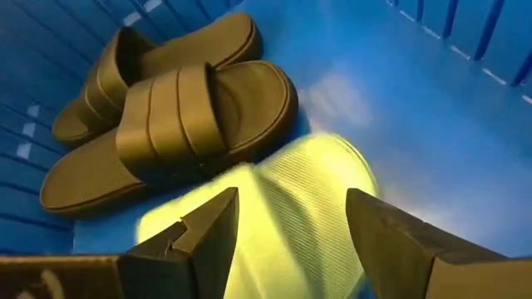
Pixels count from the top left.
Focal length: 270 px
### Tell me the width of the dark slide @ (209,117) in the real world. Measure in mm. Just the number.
93

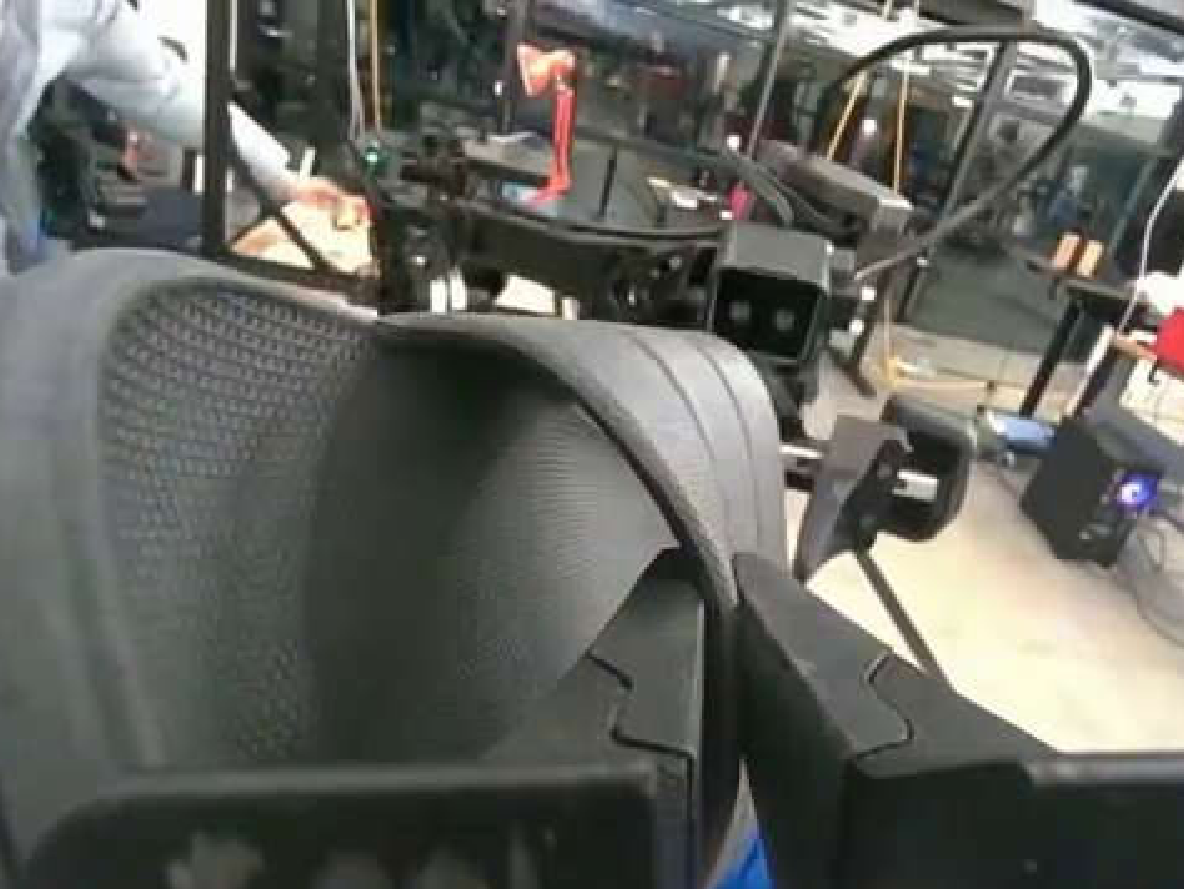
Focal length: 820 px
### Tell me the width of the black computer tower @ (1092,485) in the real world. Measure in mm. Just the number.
496

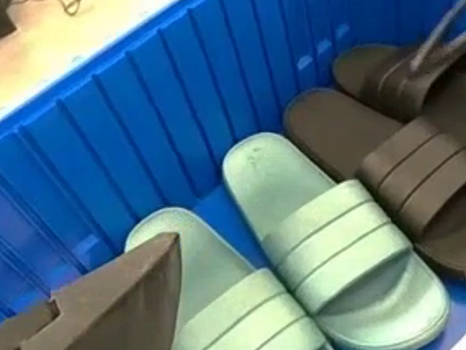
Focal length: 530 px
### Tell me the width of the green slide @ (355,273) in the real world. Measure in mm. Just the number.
95

